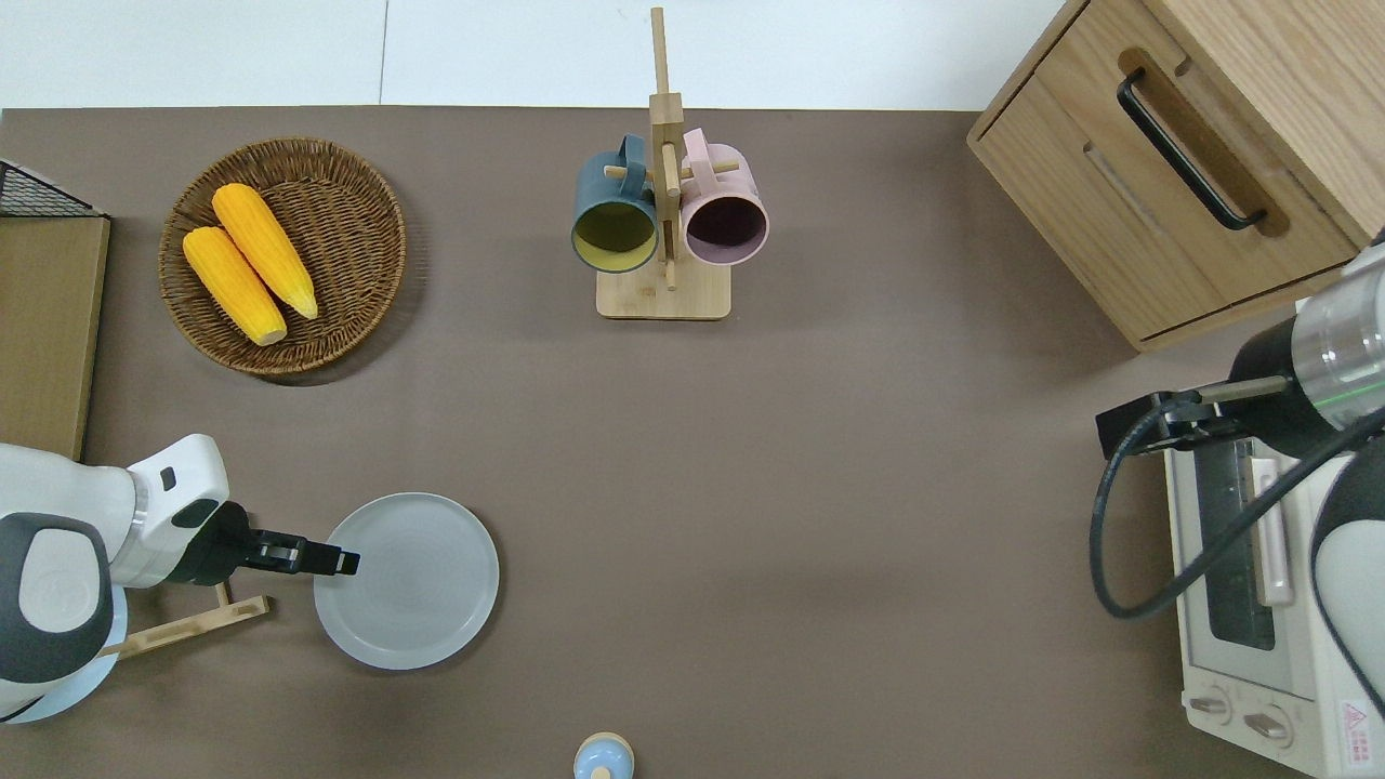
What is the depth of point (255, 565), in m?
0.666
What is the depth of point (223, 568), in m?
0.631
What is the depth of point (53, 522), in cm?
49.5
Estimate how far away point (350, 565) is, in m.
0.723
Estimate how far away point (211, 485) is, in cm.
57.2
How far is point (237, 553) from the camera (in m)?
0.636
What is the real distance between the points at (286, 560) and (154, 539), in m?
0.103
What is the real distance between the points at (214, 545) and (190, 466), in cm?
8.3
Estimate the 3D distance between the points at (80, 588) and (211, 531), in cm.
12.9
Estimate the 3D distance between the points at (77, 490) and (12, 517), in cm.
5.4
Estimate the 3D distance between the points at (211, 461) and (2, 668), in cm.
18.2
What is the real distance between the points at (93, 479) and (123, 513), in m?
0.032
